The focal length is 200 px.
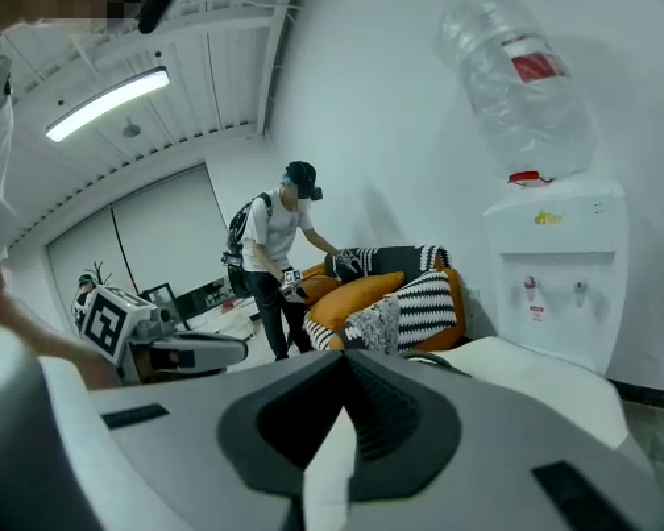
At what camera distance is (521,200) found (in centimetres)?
29.4

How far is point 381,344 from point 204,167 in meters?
3.46

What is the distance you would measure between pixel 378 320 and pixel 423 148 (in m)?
0.78

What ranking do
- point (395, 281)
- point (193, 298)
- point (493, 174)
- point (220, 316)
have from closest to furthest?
point (493, 174) < point (395, 281) < point (220, 316) < point (193, 298)

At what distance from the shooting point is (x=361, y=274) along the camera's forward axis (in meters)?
1.59

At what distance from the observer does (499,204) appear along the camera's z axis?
350mm

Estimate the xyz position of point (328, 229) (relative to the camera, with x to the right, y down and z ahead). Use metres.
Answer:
(-0.038, -0.380, 2.097)

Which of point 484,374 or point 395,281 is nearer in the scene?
point 484,374

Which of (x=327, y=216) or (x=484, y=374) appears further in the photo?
(x=327, y=216)

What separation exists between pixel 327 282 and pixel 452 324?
1.05 m

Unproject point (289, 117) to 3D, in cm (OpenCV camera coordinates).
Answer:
(-50.3, -163.4, 187.7)

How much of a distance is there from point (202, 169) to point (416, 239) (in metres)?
3.28

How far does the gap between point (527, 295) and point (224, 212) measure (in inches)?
127.42

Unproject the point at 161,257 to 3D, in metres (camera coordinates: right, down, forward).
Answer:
(-2.589, -0.088, 2.533)

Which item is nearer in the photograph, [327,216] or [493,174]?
[493,174]

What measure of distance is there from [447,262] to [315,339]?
0.85 meters

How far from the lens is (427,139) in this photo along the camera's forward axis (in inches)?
28.12

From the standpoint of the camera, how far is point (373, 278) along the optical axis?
1165mm

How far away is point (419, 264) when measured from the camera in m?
0.99

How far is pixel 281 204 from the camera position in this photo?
1.30 metres

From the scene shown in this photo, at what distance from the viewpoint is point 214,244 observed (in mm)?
2795

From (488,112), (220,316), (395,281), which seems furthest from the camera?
(220,316)

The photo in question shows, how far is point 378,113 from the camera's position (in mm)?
882
